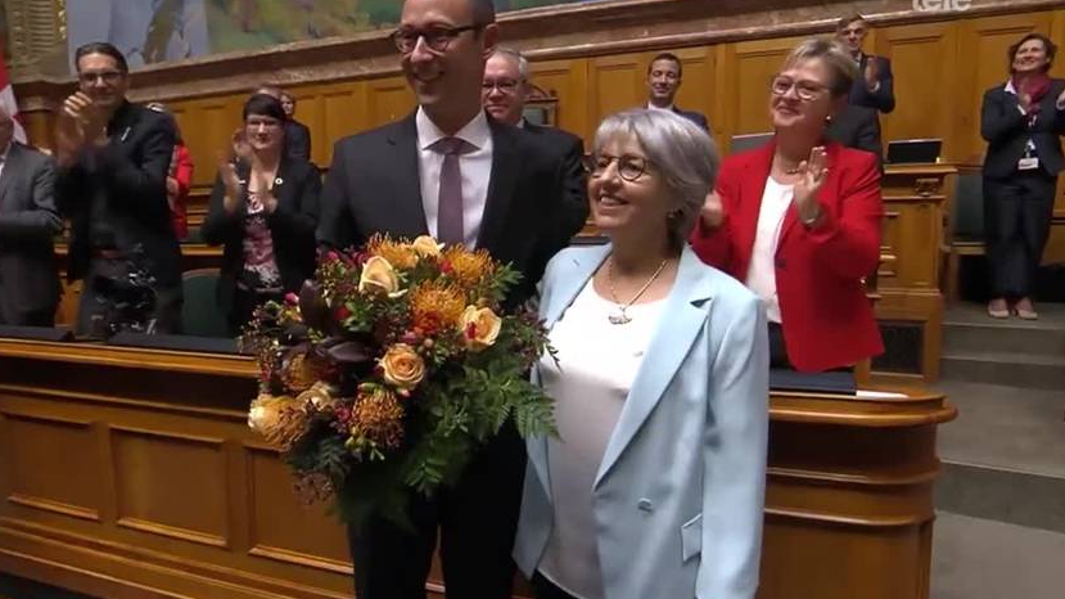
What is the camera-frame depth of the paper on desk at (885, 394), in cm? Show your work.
Opposite edges: (855, 394), (908, 396)
Real span parallel to the image plane ≈ 10.2 cm
Span in pixels = √((908 - 855)² + (396 - 394)²) = 53 px
Focal length ≈ 890 px
Distance = focal length × real span / span in pixels = 890 × 10.2 / 53 = 171.3 cm
